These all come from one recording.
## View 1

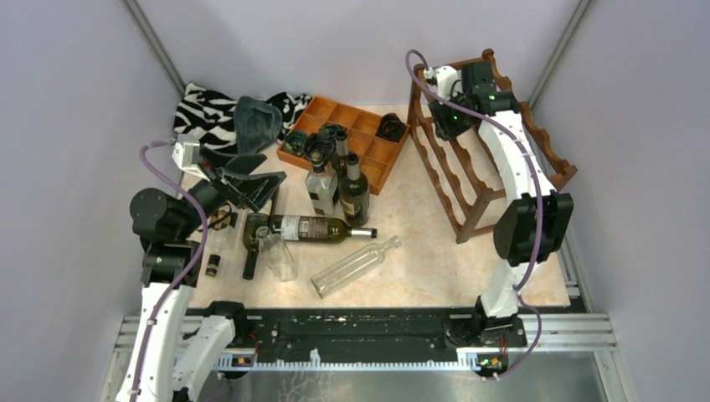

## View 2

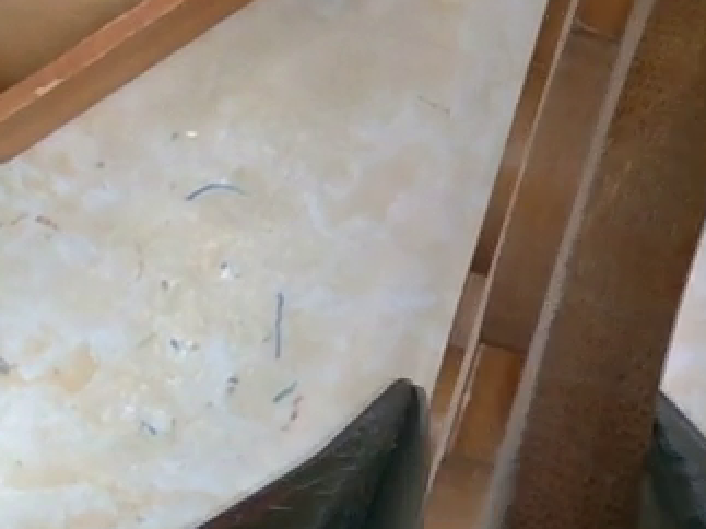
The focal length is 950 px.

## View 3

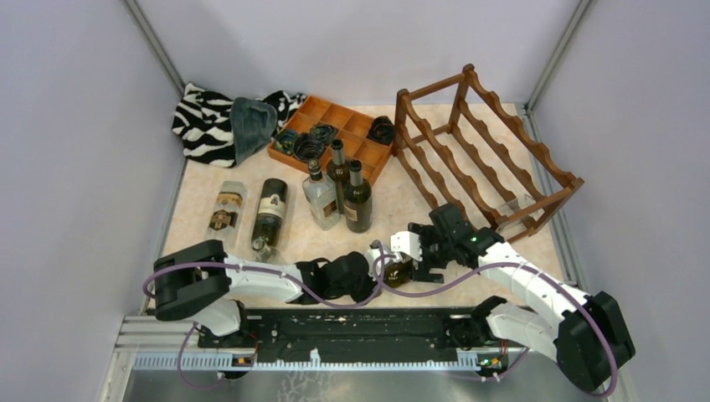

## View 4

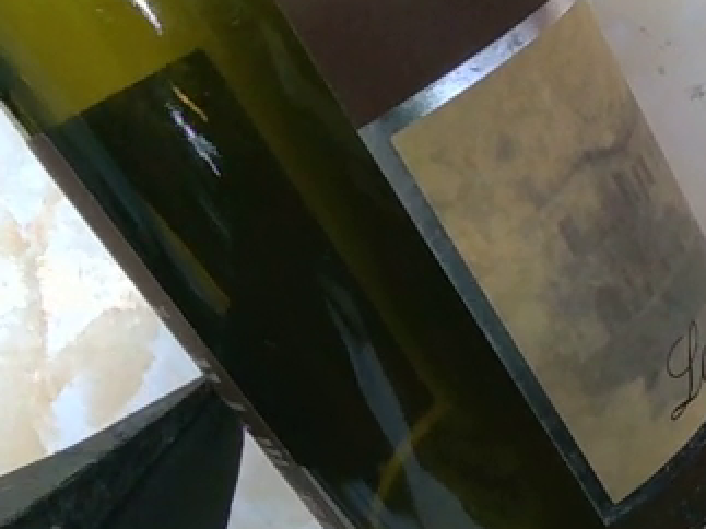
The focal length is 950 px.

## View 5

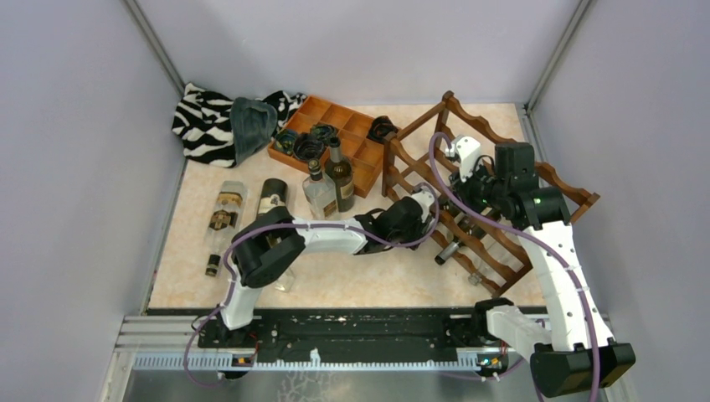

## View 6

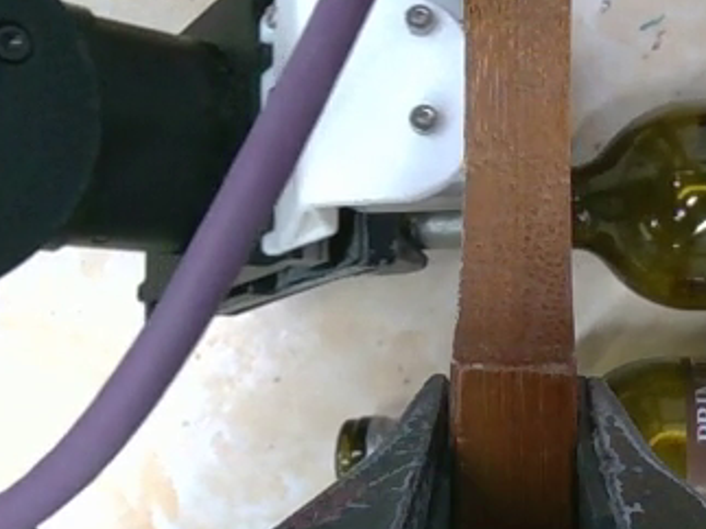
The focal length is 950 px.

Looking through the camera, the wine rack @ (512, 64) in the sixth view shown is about 12.8 cm away.
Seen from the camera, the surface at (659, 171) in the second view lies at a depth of 9.3 cm.
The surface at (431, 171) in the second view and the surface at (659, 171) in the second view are 25.9 cm apart.
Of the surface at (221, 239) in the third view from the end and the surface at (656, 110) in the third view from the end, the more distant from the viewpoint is the surface at (656, 110) in the third view from the end.
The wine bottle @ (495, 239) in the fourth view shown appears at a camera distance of 10.9 cm.
